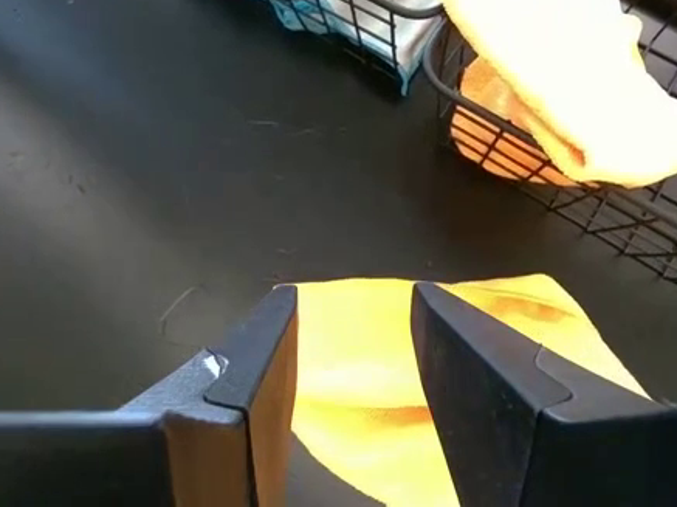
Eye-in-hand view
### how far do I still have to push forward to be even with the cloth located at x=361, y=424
Something like 15.4 centimetres.

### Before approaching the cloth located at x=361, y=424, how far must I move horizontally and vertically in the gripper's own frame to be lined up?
It's 1.5 centimetres to the right and 17.0 centimetres down.

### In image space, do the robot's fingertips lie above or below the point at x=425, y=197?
In the camera image, the robot's fingertips are below the point at x=425, y=197.

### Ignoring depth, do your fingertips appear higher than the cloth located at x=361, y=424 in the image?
Yes.

